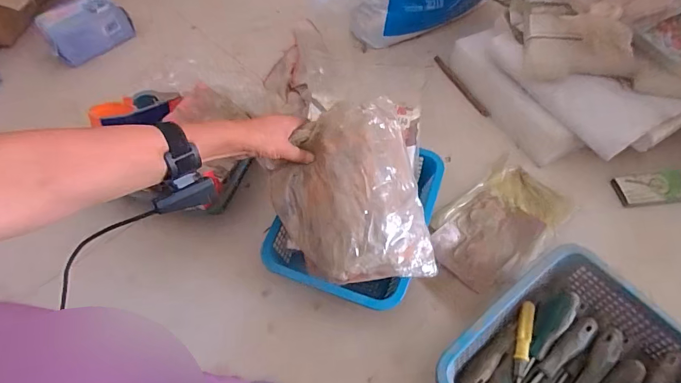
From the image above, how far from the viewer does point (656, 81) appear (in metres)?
0.626

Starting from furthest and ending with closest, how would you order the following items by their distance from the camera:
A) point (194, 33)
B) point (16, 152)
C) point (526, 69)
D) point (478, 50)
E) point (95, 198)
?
point (194, 33)
point (478, 50)
point (526, 69)
point (95, 198)
point (16, 152)

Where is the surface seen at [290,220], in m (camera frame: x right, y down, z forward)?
(-0.071, 0.042, 0.566)

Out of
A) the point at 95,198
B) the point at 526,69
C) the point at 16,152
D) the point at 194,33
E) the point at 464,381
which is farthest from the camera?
the point at 194,33

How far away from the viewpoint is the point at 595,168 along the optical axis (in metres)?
0.711

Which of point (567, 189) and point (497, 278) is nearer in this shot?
point (497, 278)

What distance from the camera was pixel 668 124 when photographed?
0.624m

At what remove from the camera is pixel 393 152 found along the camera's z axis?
1.806 ft

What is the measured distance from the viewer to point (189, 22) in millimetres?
1047

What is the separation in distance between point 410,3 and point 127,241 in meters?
0.712

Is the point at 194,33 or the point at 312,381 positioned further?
the point at 194,33

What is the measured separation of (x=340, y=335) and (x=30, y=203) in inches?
16.14

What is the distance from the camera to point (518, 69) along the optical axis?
700mm

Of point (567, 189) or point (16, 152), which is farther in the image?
point (567, 189)

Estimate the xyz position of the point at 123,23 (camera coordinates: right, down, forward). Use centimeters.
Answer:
(-52.9, -40.8, 98.9)

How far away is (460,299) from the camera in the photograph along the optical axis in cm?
58.2

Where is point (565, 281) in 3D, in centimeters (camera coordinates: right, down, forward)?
(32.5, 13.0, 56.3)

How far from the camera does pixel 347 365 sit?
0.557 meters

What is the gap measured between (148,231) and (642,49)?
85.2 cm

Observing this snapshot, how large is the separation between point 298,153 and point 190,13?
2.624ft

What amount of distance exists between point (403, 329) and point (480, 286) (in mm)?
132

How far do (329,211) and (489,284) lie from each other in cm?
26.9

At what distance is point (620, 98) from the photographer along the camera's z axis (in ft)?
2.064
